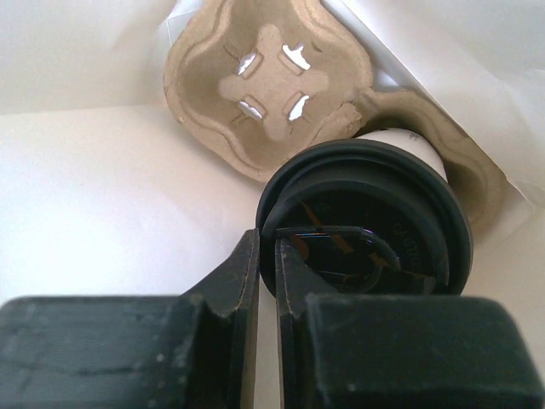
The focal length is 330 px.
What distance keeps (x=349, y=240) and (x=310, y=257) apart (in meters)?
0.018

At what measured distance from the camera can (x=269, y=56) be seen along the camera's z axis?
0.725ft

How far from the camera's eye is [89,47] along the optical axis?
23.8 cm

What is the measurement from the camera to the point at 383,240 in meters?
0.136

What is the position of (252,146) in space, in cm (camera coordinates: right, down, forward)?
(-1.6, -4.2, 24.4)

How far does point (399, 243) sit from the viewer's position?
0.446 feet

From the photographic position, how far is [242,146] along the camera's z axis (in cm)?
24.3

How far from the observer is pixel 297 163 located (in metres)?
0.143

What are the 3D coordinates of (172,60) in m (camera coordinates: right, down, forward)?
(-0.068, -0.096, 0.221)

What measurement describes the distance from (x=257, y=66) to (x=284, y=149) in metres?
0.059

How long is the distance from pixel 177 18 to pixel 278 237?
0.178 m

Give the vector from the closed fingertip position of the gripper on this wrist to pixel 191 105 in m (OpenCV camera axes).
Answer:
(-0.056, -0.088, 0.086)

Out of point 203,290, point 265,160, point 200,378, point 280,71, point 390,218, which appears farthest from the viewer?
point 265,160

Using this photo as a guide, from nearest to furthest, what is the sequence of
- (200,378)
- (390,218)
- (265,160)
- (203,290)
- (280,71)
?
(200,378) < (203,290) < (390,218) < (280,71) < (265,160)

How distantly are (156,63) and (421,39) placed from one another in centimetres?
18.2

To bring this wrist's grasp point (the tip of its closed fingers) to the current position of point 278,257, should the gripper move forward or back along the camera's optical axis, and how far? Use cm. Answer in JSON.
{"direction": "back", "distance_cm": 3.2}

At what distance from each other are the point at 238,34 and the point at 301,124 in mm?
72

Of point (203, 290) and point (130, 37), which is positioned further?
point (130, 37)

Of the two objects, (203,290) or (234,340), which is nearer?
(234,340)

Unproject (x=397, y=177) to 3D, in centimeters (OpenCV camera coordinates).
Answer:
(5.1, -1.1, 13.7)

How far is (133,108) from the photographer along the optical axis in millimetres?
267

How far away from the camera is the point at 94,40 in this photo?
0.775 ft

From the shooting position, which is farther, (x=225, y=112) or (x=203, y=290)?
(x=225, y=112)

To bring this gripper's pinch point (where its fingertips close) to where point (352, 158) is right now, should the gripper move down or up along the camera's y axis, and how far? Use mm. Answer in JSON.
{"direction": "up", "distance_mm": 37}

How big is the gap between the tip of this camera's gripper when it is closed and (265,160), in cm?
10.9

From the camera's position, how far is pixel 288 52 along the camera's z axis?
218mm
